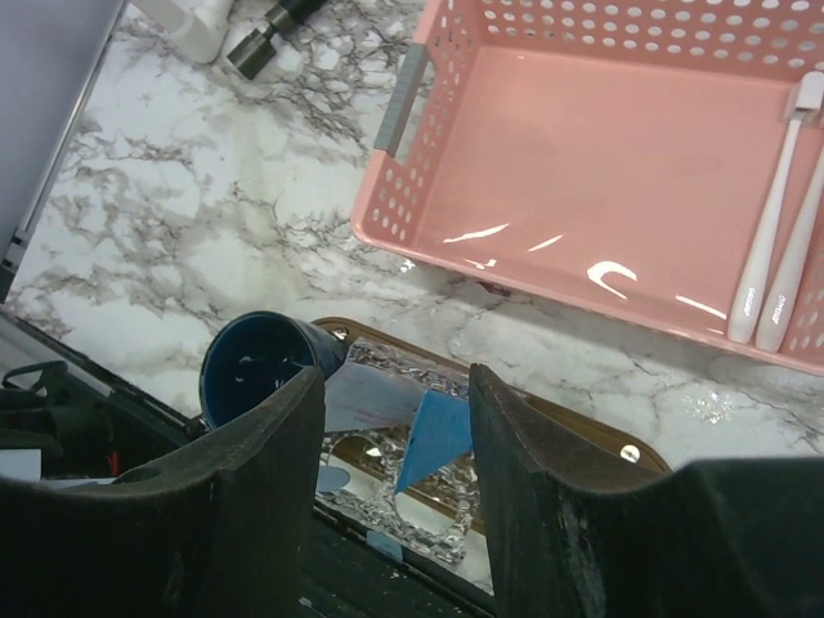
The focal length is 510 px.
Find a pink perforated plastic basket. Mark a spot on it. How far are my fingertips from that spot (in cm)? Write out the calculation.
Where the fingertips would meet: pixel (396, 379), depth ≈ 14.9 cm
Pink perforated plastic basket: pixel (587, 166), depth ≈ 37.7 cm
Ahead = object depth − fingertip depth = 37.7 − 14.9 = 22.8 cm
Right of the fingertips ≈ 13.5 cm
Down from the fingertips ≈ -12.9 cm
Total distance = √(ahead² + right² + down²) = √(22.8² + 13.5² + (-12.9)²) = 29.5 cm
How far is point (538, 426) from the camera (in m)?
0.096
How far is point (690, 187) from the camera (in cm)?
35.2
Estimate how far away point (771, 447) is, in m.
0.317
